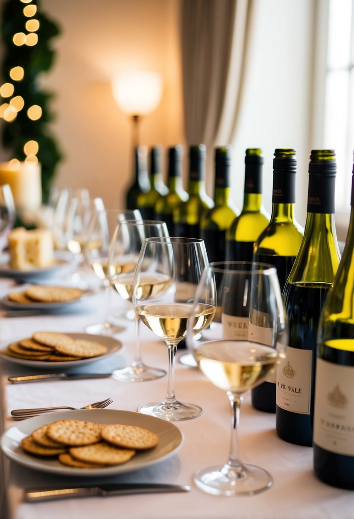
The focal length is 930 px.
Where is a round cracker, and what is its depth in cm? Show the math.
Position in the image: (101, 453)
Endpoints: (69, 452), (133, 455)
Size in pixels = sqrt((133 - 69)**2 + (455 - 452)**2) = 64 px
Physical size ~ 5.9 cm
Depth = focal length * physical size / size in pixels = 930 * 5.9 / 64 = 85.7 cm
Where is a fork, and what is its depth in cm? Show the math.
Position in the image: (62, 407)
Endpoints: (11, 415), (112, 401)
Size in pixels = sqrt((112 - 11)**2 + (415 - 401)**2) = 102 px
Physical size ~ 11.1 cm
Depth = focal length * physical size / size in pixels = 930 * 11.1 / 102 = 101.2 cm
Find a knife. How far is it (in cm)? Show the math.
Position in the image: (102, 491)
Endpoints: (24, 495), (188, 486)
Size in pixels = sqrt((188 - 24)**2 + (495 - 486)**2) = 164 px
Physical size ~ 14.5 cm
Depth = focal length * physical size / size in pixels = 930 * 14.5 / 164 = 82.2 cm
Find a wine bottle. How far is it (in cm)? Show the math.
Position in the image: (306, 301)
Endpoints: (290, 442), (327, 149)
Size in pixels = sqrt((327 - 290)**2 + (442 - 149)**2) = 295 px
Physical size ~ 30.7 cm
Depth = focal length * physical size / size in pixels = 930 * 30.7 / 295 = 96.8 cm
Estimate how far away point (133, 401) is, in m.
1.074
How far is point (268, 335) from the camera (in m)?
0.840
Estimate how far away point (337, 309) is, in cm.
92.9
